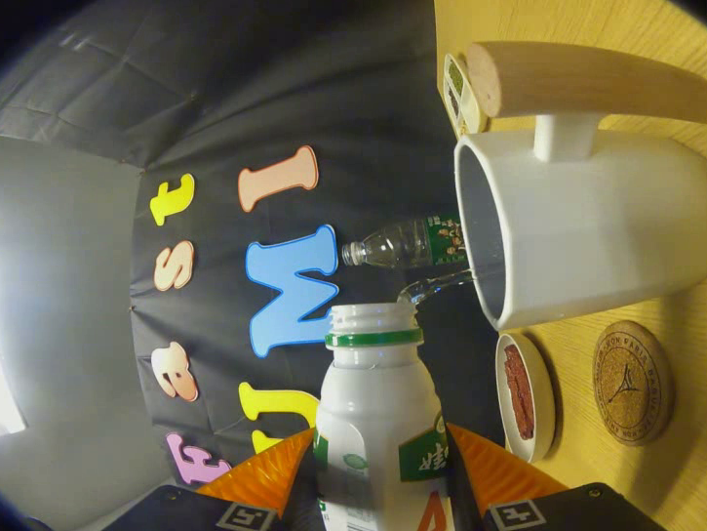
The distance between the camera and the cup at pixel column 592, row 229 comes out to 6.7 centimeters.
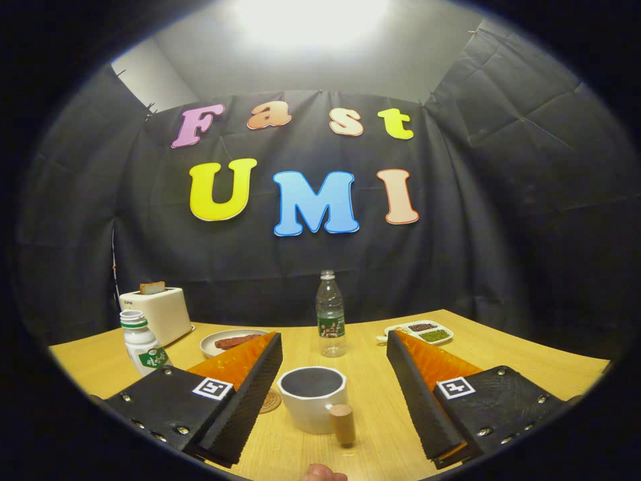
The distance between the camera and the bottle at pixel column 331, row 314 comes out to 44.0 centimeters.
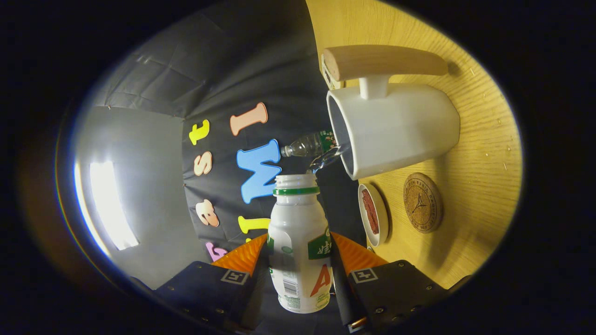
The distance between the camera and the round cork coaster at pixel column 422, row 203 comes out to 12.8 centimeters.
